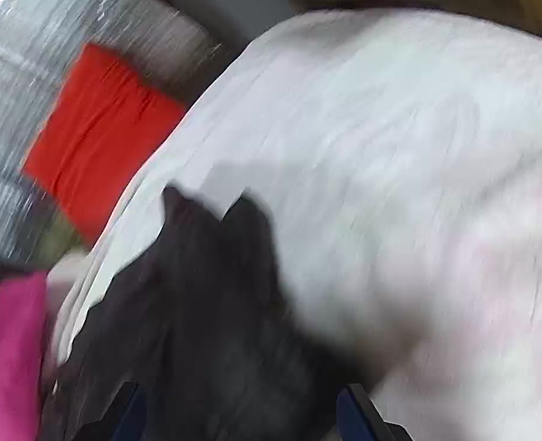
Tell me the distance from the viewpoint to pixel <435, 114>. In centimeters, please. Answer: 23.2 centimeters
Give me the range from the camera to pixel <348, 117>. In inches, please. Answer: 11.7 inches
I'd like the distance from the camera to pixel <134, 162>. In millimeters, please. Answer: 745 millimeters
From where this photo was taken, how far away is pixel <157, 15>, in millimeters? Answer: 812 millimeters
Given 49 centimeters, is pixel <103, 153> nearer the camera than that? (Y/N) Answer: N
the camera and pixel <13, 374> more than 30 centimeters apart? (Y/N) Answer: Y
